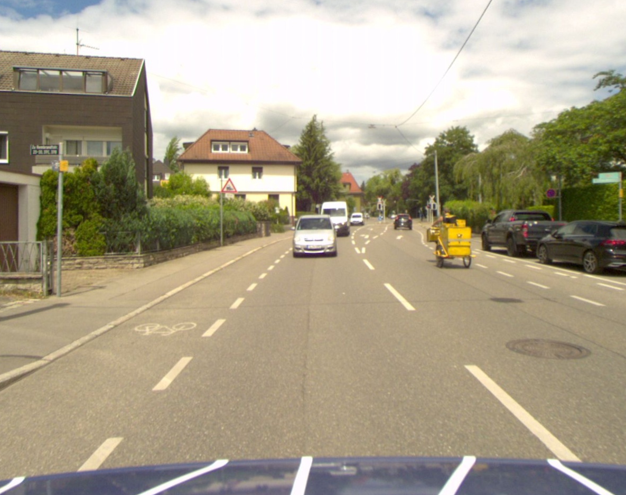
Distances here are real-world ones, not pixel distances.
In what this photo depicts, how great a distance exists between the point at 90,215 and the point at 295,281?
6171 mm

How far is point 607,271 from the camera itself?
40.3ft

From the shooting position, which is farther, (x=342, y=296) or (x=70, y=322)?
(x=342, y=296)

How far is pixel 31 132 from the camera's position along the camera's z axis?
2042cm

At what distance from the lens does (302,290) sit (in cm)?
1097

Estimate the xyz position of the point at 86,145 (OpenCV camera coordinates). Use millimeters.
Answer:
(-10596, -4789, 22029)

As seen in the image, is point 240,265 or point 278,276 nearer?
point 278,276

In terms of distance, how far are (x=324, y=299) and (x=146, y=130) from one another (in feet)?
75.6

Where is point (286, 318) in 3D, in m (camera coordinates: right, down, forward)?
(-0.45, 1.15, 8.04)

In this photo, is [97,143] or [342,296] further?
[97,143]

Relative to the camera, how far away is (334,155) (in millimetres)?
79095

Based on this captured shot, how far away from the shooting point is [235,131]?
5185 centimetres

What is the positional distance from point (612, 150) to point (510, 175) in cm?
1117

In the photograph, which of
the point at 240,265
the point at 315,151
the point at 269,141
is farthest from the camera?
the point at 315,151

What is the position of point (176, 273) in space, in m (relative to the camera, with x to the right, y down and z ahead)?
(-4.02, 0.72, 14.01)

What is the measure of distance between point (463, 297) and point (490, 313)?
1568 millimetres

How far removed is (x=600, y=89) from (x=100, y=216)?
75.2 ft

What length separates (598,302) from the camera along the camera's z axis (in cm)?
948

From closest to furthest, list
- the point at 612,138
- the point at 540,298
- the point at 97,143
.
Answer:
1. the point at 540,298
2. the point at 612,138
3. the point at 97,143

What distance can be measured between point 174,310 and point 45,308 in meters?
2.35

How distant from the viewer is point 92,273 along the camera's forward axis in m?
13.4

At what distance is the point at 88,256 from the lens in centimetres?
1338

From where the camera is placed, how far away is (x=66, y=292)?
1058cm
